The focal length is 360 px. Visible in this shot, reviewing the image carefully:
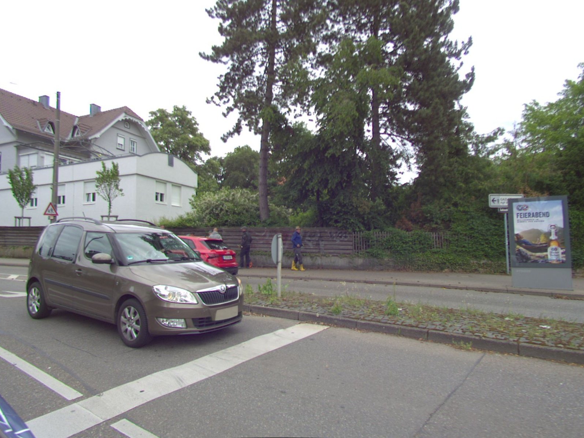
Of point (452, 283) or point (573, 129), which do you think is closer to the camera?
point (452, 283)

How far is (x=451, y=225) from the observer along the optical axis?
1531cm

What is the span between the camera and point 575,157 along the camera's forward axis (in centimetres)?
1534

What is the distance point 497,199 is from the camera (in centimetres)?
1464

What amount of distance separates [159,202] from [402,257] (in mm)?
18766

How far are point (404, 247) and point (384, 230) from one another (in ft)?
4.31

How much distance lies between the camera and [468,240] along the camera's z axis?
15.2 m

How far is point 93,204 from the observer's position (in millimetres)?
25735

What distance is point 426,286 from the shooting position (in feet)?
36.9

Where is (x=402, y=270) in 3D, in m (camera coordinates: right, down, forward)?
(4.51, 2.05, 15.04)

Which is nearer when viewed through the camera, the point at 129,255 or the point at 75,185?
the point at 129,255

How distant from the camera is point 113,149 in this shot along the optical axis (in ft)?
124

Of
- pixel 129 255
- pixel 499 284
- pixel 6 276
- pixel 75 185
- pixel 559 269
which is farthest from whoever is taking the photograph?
pixel 75 185

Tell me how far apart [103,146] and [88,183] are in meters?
11.9

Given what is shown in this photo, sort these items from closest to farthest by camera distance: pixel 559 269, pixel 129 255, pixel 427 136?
pixel 129 255
pixel 559 269
pixel 427 136

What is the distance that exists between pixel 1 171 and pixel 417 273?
3614cm

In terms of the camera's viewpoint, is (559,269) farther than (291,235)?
No

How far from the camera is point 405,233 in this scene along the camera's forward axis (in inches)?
599

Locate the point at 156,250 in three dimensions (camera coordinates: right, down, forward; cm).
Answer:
(-241, 55, 643)

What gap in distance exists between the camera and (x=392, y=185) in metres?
18.9

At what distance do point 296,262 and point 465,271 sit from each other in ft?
22.6

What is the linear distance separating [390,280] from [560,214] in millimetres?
4997

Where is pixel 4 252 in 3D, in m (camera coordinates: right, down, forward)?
(-17.41, 1.96, 21.57)
